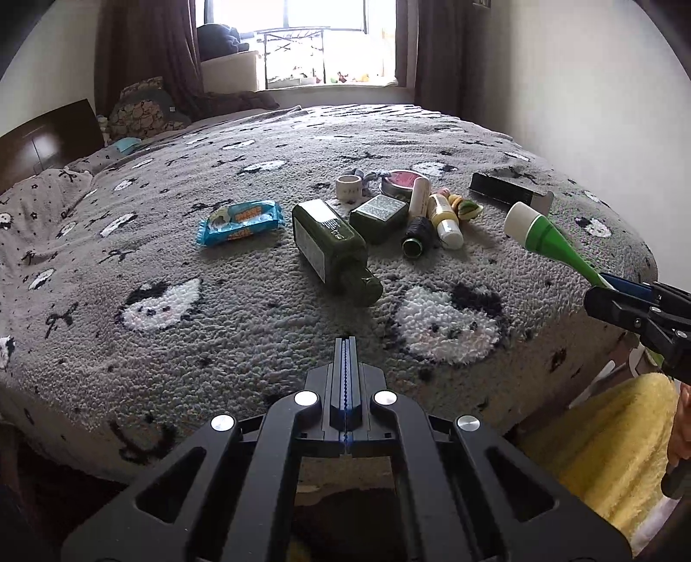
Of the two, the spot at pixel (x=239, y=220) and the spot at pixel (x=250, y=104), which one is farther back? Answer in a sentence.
The spot at pixel (x=250, y=104) is further away.
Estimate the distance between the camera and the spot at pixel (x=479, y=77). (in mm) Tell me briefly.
1316 mm, roughly.
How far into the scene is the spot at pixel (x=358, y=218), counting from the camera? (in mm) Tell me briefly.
Looks like 256 mm.
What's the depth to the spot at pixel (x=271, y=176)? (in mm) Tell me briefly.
Maybe 409 mm.
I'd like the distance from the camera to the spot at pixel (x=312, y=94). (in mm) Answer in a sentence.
I'd say 1412 mm.
